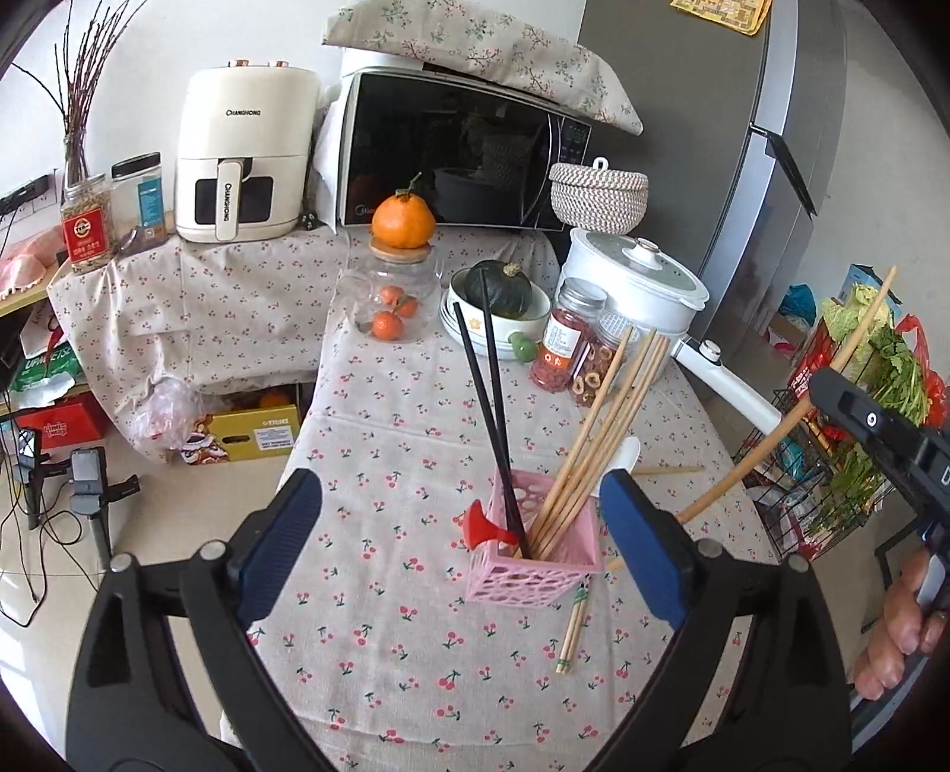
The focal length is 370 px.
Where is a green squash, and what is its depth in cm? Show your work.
Location: (509, 288)
Endpoints: (463, 283), (532, 294)
Apparent span = sqrt((532 - 463)^2 + (294 - 283)^2) = 70 px
Actual span: about 9.7 cm
Depth = focal length * actual span / apparent span = 370 * 9.7 / 70 = 51.3 cm
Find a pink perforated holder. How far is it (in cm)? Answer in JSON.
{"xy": [503, 580], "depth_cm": 22.1}
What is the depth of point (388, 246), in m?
0.443
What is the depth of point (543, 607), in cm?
25.9
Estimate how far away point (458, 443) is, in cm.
38.6
